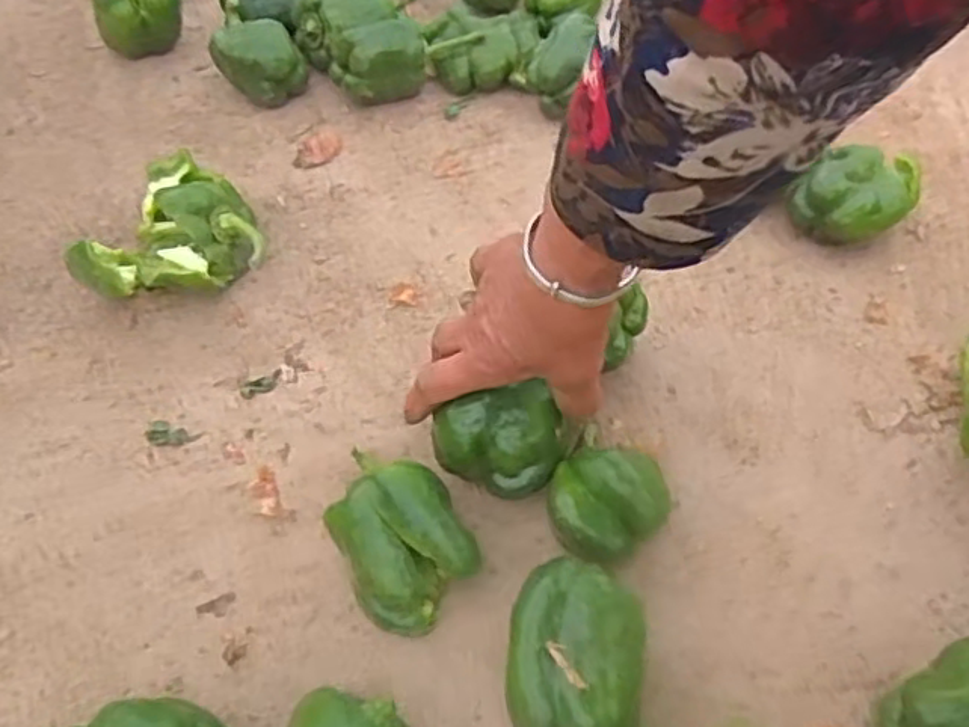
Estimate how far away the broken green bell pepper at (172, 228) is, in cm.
59.7
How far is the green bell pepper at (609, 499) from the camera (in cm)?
46.6
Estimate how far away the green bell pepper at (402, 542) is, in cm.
46.0
